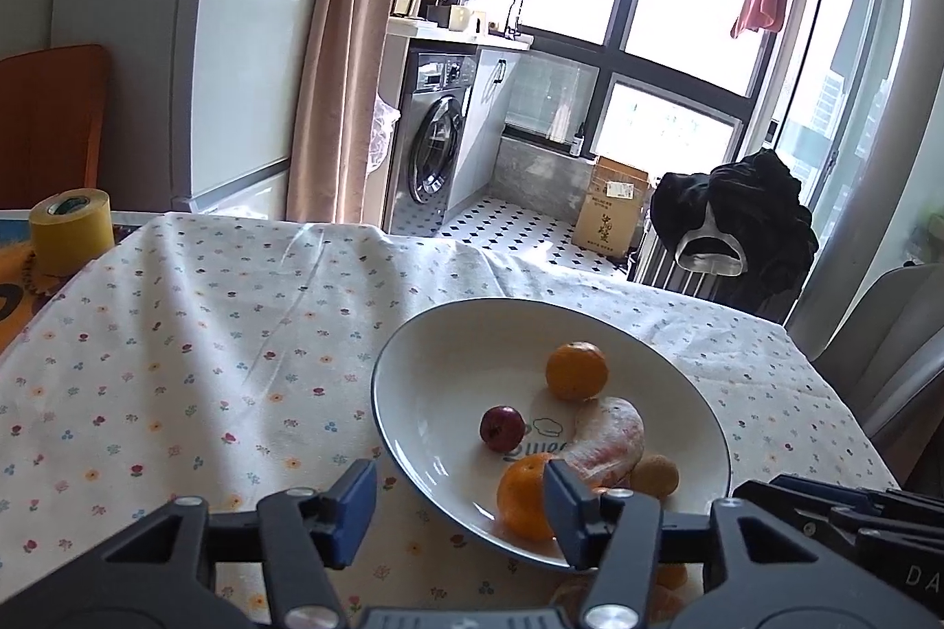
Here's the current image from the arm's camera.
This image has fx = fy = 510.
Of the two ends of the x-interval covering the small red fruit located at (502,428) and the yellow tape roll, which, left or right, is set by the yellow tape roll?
left
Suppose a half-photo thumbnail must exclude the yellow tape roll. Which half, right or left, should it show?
right
